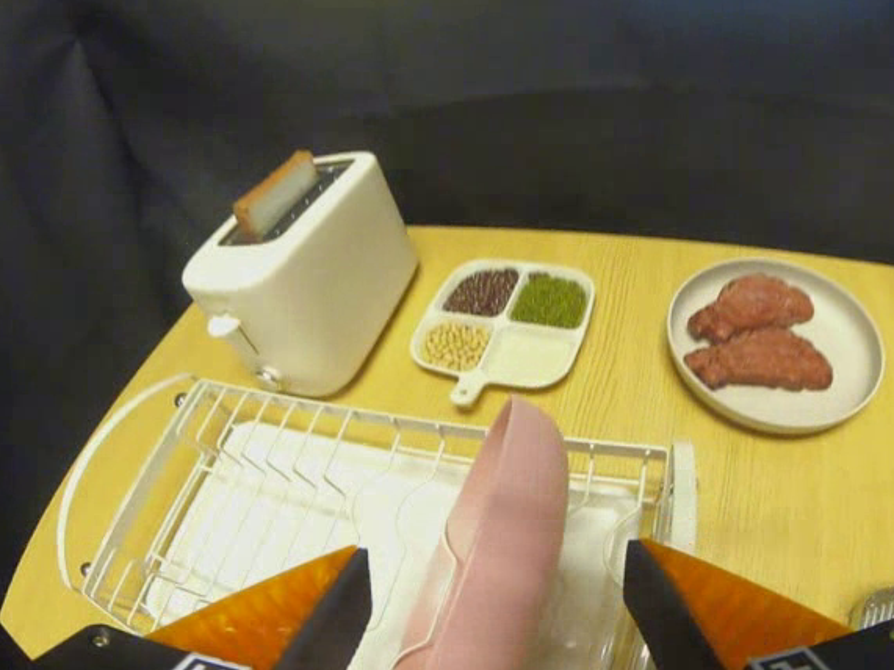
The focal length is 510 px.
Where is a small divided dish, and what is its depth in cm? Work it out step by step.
Pixel: (526, 353)
Endpoints: (410, 349), (595, 301)
Size in pixels = √((595 − 410)² + (349 − 301)²) = 191 px
Physical size ≈ 18.8 cm
Depth = focal length × physical size / size in pixels = 510 × 18.8 / 191 = 50.2 cm
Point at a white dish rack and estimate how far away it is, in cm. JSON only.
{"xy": [282, 478], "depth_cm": 39.1}
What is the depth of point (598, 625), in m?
0.275
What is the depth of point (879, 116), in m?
0.398
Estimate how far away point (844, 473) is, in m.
0.326
